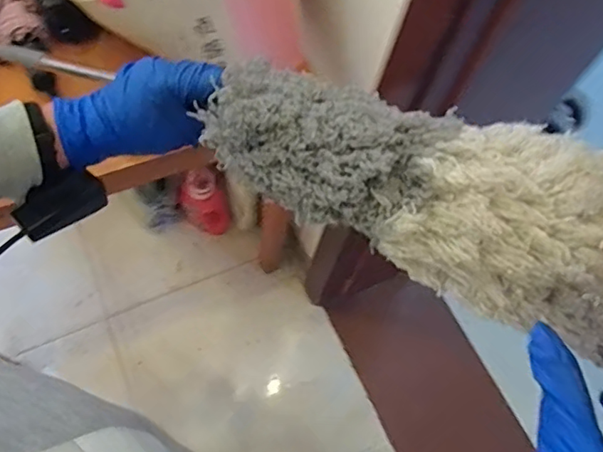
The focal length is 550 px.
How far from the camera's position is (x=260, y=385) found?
1.285 meters

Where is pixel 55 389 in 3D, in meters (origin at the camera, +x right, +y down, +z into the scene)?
(-0.127, 0.084, 0.272)

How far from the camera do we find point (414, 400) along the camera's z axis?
1.245 m

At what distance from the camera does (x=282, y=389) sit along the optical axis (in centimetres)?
128.3

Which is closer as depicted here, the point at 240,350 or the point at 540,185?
the point at 540,185

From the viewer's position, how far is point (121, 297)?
1.298 meters

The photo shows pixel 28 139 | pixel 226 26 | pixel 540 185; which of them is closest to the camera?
pixel 540 185

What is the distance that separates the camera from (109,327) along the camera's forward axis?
1269 mm

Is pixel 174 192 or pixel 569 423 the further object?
pixel 174 192

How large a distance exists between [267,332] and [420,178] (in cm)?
106.2

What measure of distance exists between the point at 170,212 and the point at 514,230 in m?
1.106

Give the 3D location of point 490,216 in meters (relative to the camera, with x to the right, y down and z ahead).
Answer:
(0.098, -0.006, 0.303)

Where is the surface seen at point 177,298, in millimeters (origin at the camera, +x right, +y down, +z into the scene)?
(-307, 177, 1324)

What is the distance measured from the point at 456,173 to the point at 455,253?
0.044 metres

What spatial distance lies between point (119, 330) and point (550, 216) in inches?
45.24

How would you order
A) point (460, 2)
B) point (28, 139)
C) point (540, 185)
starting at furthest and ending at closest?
point (460, 2) → point (28, 139) → point (540, 185)

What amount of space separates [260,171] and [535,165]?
6.25 inches

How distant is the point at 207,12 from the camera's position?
595mm

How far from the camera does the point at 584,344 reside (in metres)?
0.307

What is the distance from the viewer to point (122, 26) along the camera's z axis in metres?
0.573

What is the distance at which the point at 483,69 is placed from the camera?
0.624 meters

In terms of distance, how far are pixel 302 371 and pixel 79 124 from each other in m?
1.015

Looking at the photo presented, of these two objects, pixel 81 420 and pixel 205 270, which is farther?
pixel 205 270
